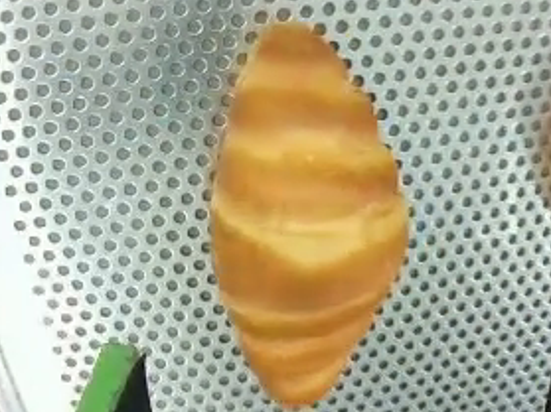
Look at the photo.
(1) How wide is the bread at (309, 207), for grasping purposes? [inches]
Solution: 2.6 inches
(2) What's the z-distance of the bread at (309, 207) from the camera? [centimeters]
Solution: 22.3 centimeters
